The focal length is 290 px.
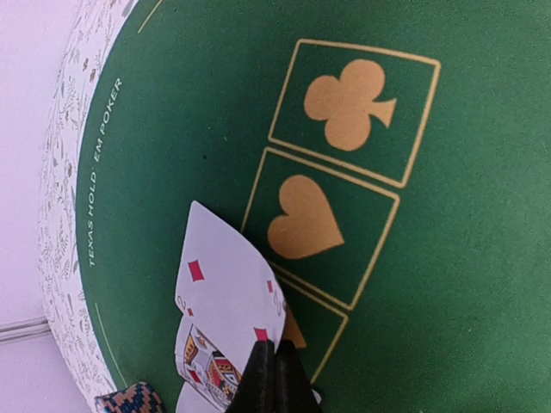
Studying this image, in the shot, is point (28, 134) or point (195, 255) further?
point (28, 134)

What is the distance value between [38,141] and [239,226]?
0.43 metres

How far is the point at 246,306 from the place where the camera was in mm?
115

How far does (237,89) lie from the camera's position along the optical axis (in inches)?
4.78

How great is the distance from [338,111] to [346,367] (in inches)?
3.67

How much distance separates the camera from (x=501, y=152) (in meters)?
0.07

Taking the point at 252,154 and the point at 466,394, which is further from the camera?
the point at 252,154

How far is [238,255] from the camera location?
11.8 centimetres

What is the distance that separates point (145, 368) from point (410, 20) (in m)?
0.26

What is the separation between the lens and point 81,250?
24.5 cm

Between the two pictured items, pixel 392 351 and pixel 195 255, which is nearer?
pixel 392 351

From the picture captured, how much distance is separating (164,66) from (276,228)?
119mm

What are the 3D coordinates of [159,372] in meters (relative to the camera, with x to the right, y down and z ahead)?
(-0.080, 0.119, 0.173)

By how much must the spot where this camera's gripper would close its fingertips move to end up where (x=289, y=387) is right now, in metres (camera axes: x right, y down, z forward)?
(0.004, -0.006, -0.030)

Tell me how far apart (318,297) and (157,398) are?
0.17 m

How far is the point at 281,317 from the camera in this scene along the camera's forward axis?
10.0cm

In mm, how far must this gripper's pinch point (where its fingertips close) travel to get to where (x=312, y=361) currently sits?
22

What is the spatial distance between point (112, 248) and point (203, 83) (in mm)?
143

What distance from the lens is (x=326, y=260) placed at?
100 millimetres

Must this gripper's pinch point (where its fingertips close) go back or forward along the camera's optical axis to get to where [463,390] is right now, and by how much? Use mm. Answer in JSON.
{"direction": "back", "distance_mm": 23}

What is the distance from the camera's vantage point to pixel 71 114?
270mm

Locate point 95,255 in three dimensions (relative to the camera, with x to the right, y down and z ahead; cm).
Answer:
(-15.5, 4.6, 22.2)

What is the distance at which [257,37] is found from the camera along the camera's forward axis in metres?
0.11

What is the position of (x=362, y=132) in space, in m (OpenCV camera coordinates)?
(0.029, -0.023, 0.091)

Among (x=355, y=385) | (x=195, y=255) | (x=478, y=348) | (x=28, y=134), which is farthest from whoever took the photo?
(x=28, y=134)

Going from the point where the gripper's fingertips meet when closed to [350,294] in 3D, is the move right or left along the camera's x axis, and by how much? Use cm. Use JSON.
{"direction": "right", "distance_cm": 2.6}

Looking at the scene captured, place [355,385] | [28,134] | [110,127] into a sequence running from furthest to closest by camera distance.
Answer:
1. [28,134]
2. [110,127]
3. [355,385]
